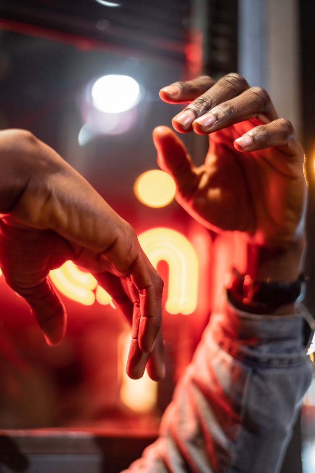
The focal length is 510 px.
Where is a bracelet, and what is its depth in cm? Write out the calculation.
Pixel: (263, 292)
Endpoints: (227, 293), (305, 292)
Apparent size = √((305 - 227)² + (293 - 292)²) = 78 px
True size ≈ 6.5 cm
Distance = focal length · true size / apparent size = 510 · 6.5 / 78 = 42.5 cm
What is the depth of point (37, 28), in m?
0.60
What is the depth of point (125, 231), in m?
0.30
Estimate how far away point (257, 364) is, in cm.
41.2
